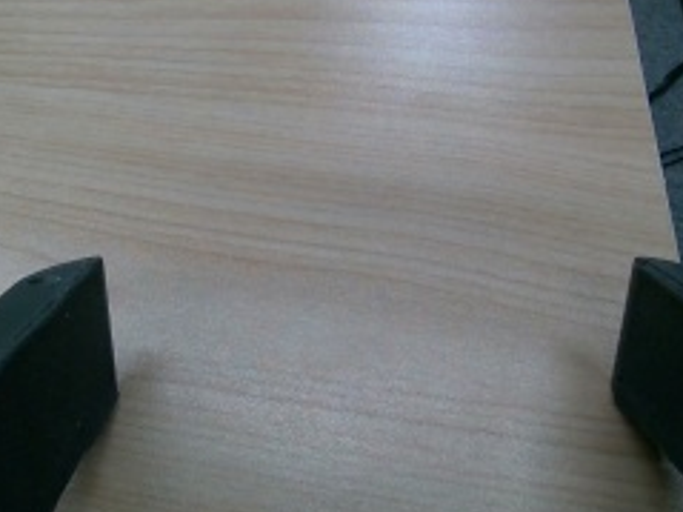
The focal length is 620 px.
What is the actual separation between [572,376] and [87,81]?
11.9 cm

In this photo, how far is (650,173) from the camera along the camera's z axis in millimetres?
130

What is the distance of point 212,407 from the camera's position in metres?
0.101

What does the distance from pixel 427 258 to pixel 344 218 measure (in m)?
0.018

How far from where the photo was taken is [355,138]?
0.133 meters

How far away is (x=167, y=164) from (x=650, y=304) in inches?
3.62

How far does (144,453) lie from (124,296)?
0.095 ft

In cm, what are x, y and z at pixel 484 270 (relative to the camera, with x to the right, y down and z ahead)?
(2.6, 0.3, 11.7)

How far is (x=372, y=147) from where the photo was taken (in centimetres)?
13.1

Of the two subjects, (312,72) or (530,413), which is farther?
(312,72)

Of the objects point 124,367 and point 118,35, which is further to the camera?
point 118,35

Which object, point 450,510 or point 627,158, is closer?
point 450,510

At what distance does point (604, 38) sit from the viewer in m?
0.153

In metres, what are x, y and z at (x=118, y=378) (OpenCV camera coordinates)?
(-0.038, 0.021, 0.103)

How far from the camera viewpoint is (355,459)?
0.098 m

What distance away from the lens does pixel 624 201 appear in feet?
0.415

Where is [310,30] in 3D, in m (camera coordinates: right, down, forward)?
(-0.008, -0.055, 0.151)

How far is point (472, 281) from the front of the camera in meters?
0.115

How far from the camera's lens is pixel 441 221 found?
0.400ft

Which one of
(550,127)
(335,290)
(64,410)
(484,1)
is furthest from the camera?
(484,1)

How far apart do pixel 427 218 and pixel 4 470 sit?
85mm

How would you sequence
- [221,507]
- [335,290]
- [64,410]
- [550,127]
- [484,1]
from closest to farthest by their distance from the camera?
[64,410] → [221,507] → [335,290] → [550,127] → [484,1]
